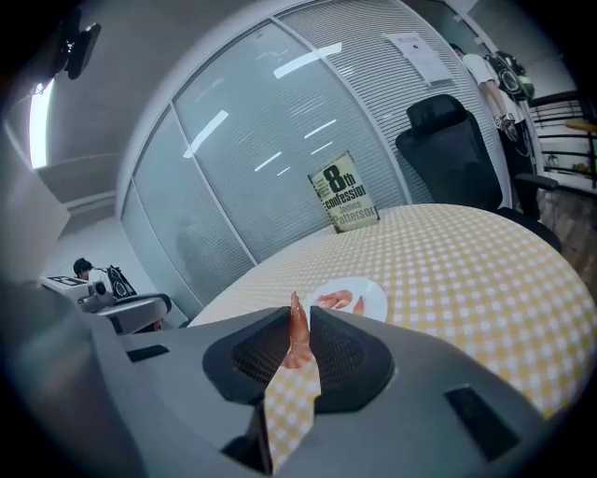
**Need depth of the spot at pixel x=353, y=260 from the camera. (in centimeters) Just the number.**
32

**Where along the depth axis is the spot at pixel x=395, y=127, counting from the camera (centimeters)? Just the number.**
57

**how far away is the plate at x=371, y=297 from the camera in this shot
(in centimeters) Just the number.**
18

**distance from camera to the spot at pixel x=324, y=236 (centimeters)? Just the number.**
61

